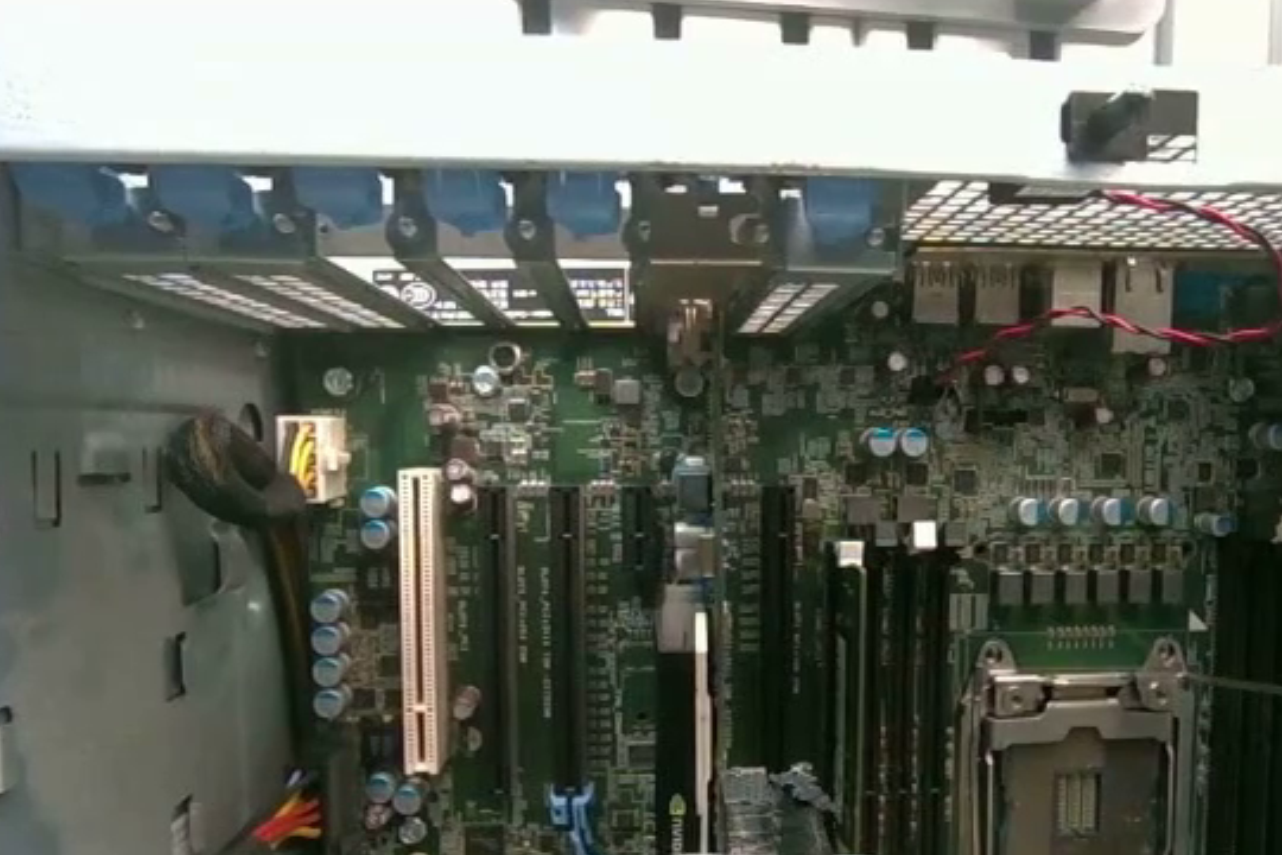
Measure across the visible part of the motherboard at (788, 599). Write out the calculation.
Real size ≈ 27.1 cm
Edges: (314, 599), (1216, 599)
Size in the image = 1216 - 314 = 902 px
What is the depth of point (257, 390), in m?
0.253
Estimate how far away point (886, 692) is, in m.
0.281
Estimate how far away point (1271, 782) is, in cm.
29.6
